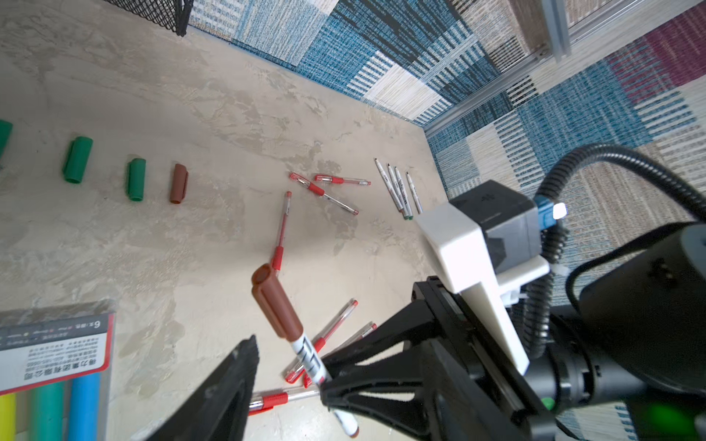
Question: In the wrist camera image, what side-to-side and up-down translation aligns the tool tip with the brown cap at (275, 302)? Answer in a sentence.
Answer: I'd say 1.2 inches left and 0.0 inches up.

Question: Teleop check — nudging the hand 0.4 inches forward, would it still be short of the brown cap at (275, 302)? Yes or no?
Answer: yes

